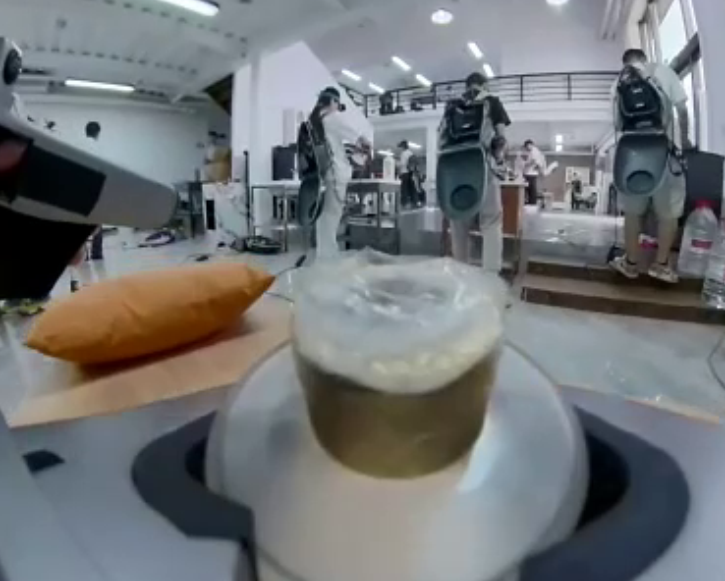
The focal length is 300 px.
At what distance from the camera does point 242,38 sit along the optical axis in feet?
7.595

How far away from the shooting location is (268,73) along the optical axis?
2916 mm

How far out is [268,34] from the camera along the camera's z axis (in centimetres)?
227.7

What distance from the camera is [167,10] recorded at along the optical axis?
1663 mm

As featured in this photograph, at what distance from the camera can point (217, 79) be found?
3.254 metres

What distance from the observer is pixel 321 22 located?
209.1 centimetres
